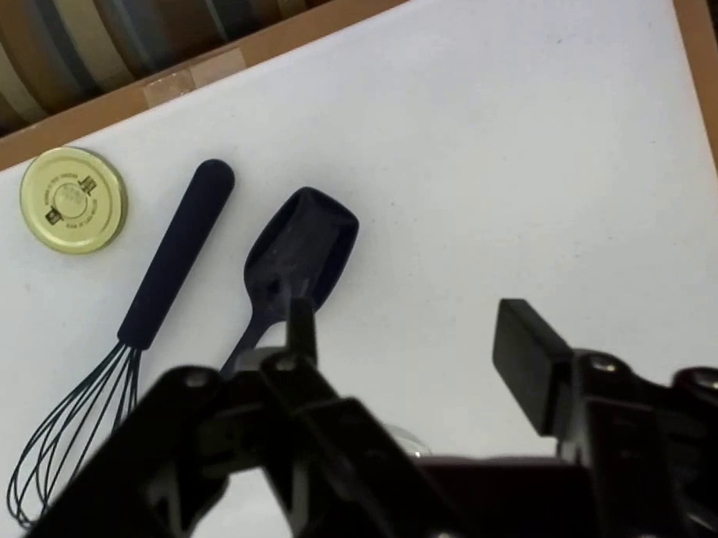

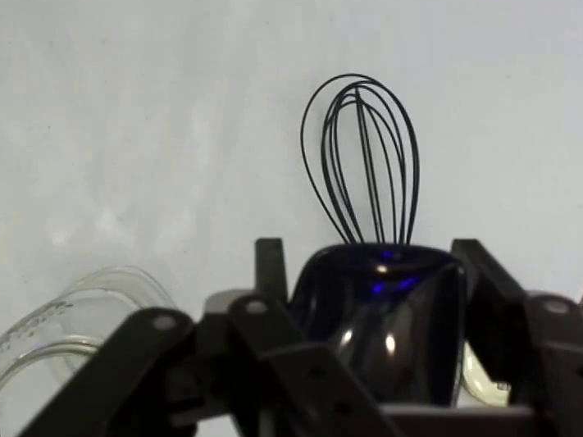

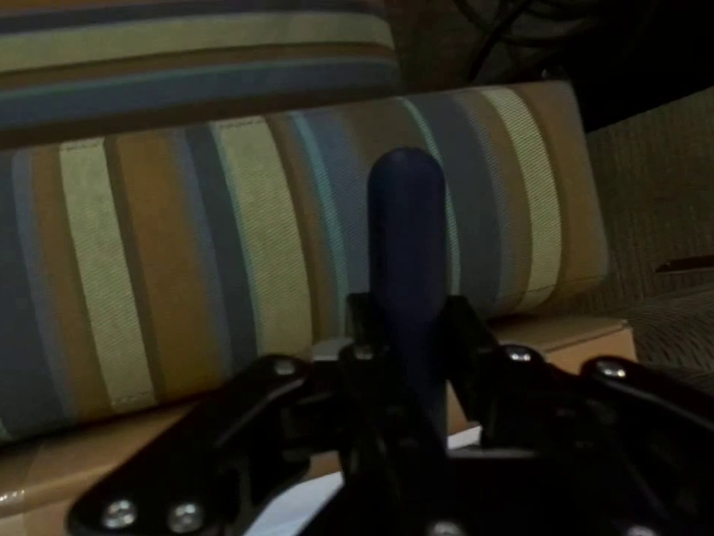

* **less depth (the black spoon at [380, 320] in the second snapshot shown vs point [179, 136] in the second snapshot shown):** the black spoon at [380, 320] in the second snapshot shown
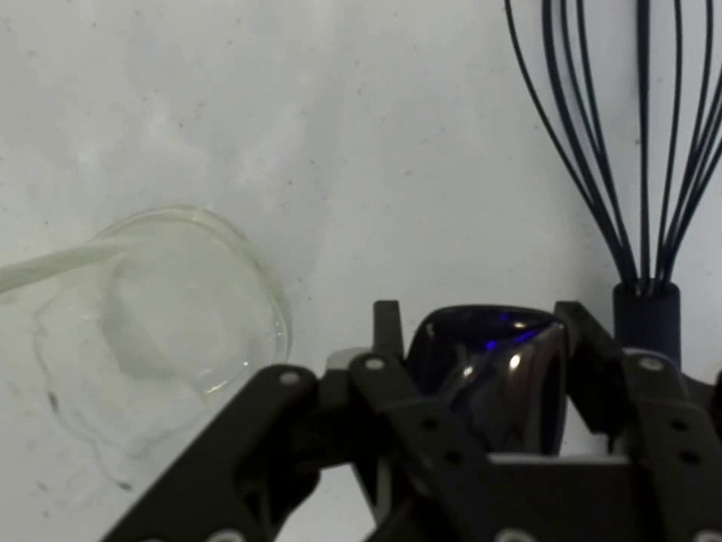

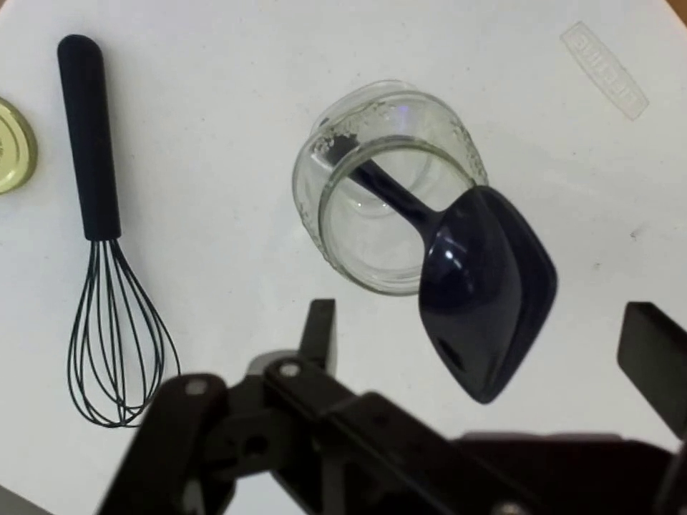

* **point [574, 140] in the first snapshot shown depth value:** 345 mm
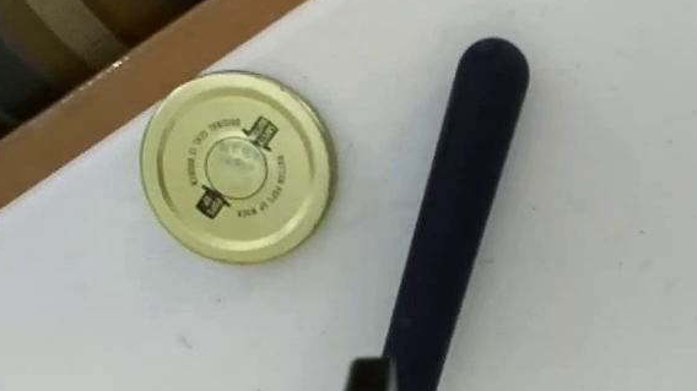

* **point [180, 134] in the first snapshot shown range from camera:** 344 mm
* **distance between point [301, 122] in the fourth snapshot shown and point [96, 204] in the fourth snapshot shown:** 90 mm
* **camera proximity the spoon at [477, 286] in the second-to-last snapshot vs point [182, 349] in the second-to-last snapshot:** the spoon at [477, 286] in the second-to-last snapshot
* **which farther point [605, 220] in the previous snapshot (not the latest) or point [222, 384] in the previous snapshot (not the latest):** point [605, 220] in the previous snapshot (not the latest)
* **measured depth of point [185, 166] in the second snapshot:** 393 mm
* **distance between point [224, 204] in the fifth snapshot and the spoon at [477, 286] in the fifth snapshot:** 253 mm
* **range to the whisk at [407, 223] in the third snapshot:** 158 mm
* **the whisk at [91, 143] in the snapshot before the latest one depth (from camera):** 338 mm
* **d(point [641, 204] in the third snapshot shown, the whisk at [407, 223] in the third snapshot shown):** 926 mm
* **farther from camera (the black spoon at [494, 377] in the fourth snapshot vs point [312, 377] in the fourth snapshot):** the black spoon at [494, 377] in the fourth snapshot
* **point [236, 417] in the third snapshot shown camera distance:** 100 mm
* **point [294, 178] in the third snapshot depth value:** 233 mm
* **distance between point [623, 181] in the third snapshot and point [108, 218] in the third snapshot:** 923 mm
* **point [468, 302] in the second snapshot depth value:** 159 mm
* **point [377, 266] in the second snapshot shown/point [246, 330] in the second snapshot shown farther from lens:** point [377, 266] in the second snapshot shown
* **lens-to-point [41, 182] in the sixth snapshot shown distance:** 350 mm
